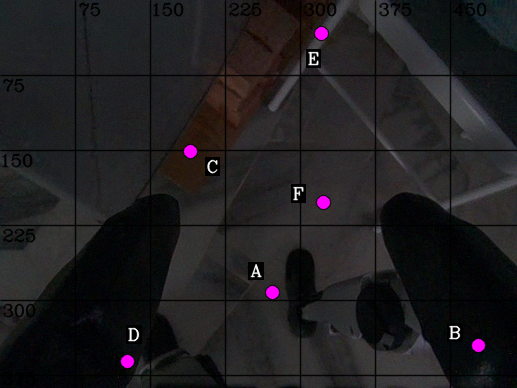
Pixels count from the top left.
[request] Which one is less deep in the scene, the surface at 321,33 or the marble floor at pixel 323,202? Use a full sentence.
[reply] Looking at the surface at 321,33 and the marble floor at pixel 323,202, the camera sits closer to the surface at 321,33.
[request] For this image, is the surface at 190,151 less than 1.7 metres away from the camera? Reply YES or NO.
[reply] YES.
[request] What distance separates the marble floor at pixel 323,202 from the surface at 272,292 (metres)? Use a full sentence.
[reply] The straight-line distance between the marble floor at pixel 323,202 and the surface at 272,292 is 0.236 metres.
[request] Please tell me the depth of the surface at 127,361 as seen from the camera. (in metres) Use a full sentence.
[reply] The surface at 127,361 appears at a camera distance of 0.069 metres.
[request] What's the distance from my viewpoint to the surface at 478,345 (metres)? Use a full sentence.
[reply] Measured from the camera, the surface at 478,345 is 0.063 metres away.
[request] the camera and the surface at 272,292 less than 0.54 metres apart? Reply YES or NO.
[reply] NO.
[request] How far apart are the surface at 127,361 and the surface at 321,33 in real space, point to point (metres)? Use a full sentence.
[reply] The vector from the surface at 127,361 to the surface at 321,33 has a length of 0.627 metres.
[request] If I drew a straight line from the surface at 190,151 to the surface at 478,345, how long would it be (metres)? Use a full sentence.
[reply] The surface at 190,151 and the surface at 478,345 sit about 0.679 metres from each other.
